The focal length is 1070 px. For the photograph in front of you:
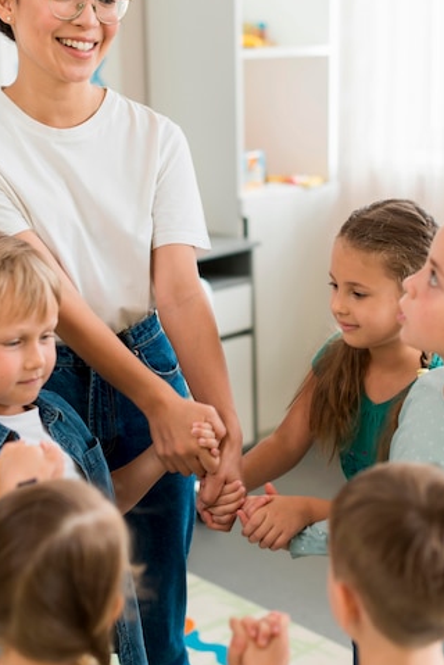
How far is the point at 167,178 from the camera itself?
1824mm

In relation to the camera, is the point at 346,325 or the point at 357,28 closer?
the point at 346,325

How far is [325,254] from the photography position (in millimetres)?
4211

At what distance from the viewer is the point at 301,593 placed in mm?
3064

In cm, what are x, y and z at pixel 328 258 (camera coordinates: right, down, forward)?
(42, -29, 423)

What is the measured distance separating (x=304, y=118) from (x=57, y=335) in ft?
8.88

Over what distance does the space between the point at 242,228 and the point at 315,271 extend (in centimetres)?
43

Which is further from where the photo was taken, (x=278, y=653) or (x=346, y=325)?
(x=346, y=325)

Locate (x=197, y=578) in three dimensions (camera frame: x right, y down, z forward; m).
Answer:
(-0.07, 0.73, 3.18)

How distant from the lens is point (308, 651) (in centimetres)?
276

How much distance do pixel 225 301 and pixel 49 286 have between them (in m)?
2.37

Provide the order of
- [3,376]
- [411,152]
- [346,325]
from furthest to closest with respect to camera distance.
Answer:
1. [411,152]
2. [346,325]
3. [3,376]

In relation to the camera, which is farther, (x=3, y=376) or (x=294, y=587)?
(x=294, y=587)

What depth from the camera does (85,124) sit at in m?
1.76

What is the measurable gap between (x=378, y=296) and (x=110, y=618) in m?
0.78

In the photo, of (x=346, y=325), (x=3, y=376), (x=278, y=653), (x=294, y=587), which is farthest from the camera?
(x=294, y=587)

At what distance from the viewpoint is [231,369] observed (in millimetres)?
3913

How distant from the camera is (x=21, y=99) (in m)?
1.74

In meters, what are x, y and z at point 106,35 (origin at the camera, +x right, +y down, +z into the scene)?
(-0.19, -0.49, 1.77)

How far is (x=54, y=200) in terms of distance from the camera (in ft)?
5.63

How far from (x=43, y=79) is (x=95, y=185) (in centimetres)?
18

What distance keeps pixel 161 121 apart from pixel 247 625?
0.99 metres

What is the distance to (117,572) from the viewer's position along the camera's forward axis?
104cm
